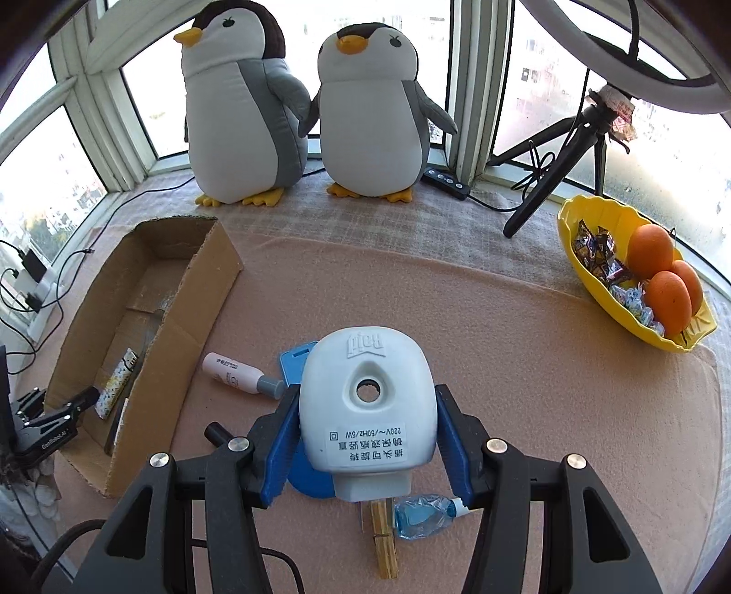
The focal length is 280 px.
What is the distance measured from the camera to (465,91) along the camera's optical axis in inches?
9.11

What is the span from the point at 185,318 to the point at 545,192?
0.355m

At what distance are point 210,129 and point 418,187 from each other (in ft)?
0.899

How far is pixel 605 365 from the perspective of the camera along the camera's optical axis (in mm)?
195

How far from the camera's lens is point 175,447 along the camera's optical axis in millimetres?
181

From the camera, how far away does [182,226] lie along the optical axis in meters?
0.240

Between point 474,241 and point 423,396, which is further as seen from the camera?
point 474,241

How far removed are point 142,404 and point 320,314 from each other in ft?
0.538

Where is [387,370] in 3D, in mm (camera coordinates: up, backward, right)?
(-18, -94, 7)

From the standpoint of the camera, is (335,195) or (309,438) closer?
(309,438)

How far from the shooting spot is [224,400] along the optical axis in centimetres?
20.3

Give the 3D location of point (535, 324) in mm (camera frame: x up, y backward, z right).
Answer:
(-5, -223, 151)

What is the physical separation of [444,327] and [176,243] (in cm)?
30.2

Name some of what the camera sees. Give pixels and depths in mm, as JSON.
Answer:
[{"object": "yellow bowl", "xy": [586, 277], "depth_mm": 198}, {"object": "cardboard box", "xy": [201, 293], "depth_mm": 209}]

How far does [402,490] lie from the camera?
86mm

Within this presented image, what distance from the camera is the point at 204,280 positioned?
0.690 ft

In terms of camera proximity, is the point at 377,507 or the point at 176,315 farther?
the point at 176,315

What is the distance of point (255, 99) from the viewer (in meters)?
0.227
